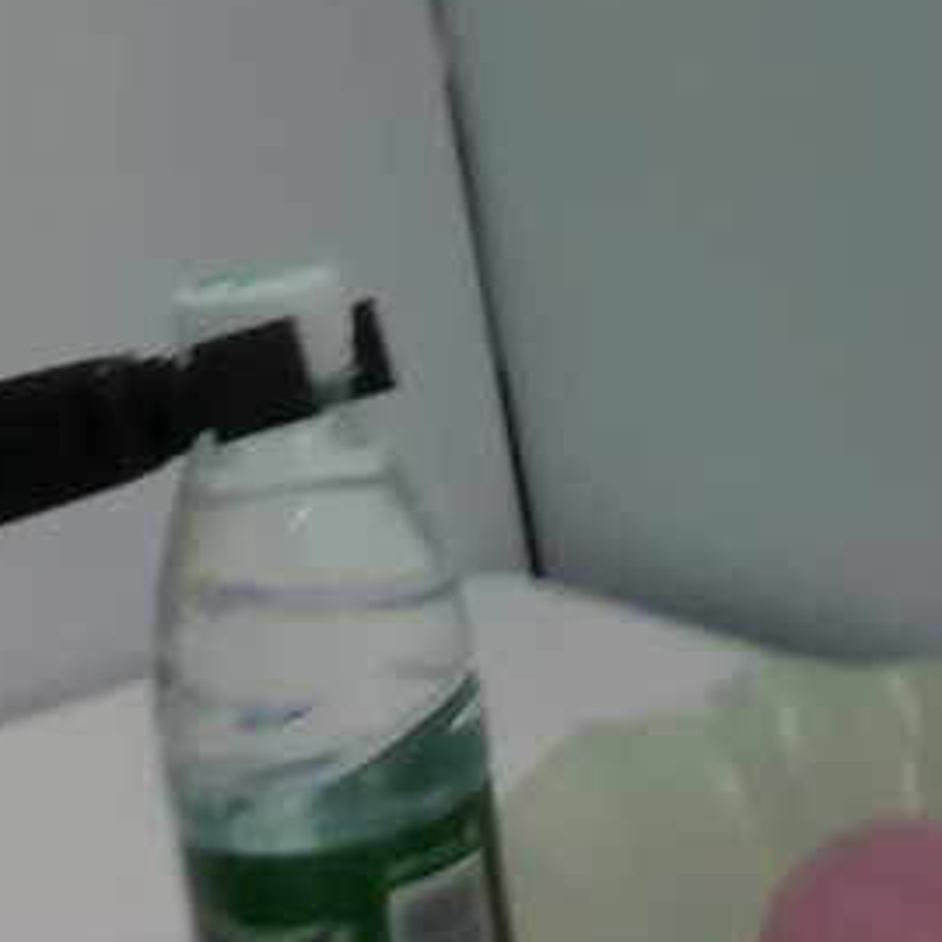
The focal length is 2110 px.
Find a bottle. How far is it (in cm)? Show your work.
Location: (320, 719)
Endpoints: (157, 676), (466, 634)
Size in pixels = √((466 − 157)² + (676 − 634)²) = 312 px
Actual size ≈ 5.8 cm
Distance from the camera = focal length × actual size / size in pixels = 2110 × 5.8 / 312 = 39.2 cm
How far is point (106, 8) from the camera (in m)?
0.851
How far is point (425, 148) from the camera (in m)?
0.920
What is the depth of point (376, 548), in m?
0.389
